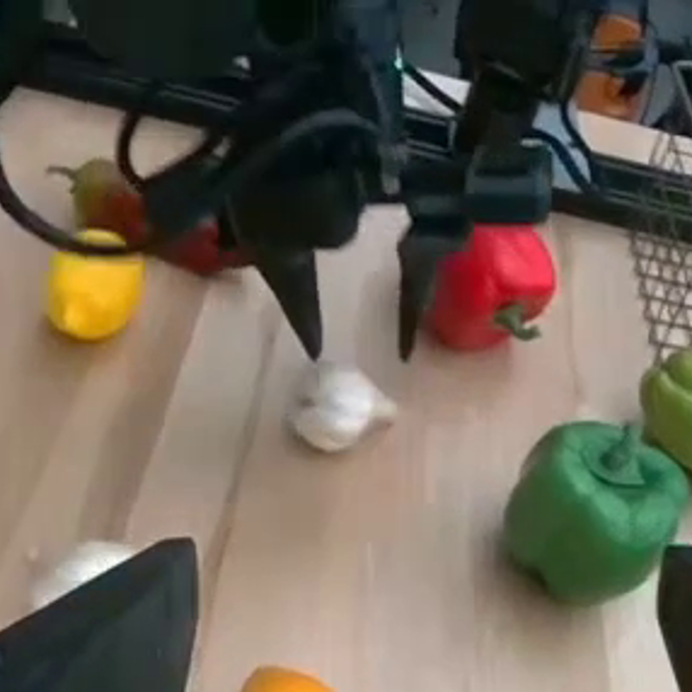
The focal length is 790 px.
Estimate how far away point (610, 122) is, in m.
0.737
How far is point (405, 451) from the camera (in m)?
0.430
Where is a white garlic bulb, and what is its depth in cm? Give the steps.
Location: (344, 410)
Endpoints: (307, 442), (366, 378)
Size in the image = sqrt((366 - 307)^2 + (442 - 378)^2) = 87 px
Real size: about 4.7 cm
Distance from the camera = focal length * real size / size in the image = 790 * 4.7 / 87 = 42.7 cm
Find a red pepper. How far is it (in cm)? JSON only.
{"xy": [494, 289], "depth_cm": 45.1}
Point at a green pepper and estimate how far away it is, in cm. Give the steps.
Location: (596, 499)
Endpoints: (536, 574), (647, 446)
Size in the image = sqrt((647 - 536)^2 + (574 - 446)^2) = 169 px
Real size: about 7.8 cm
Distance from the camera = focal length * real size / size in the image = 790 * 7.8 / 169 = 36.5 cm
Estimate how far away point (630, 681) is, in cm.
36.8
